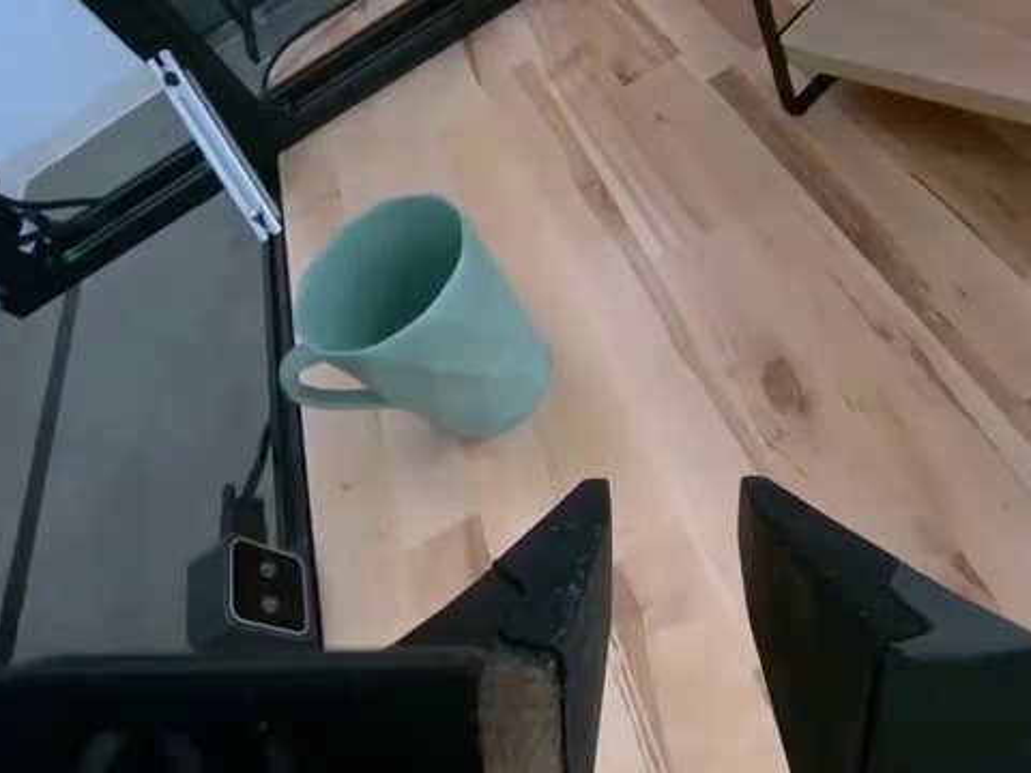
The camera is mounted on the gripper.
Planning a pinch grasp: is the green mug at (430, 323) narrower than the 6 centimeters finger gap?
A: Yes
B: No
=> B
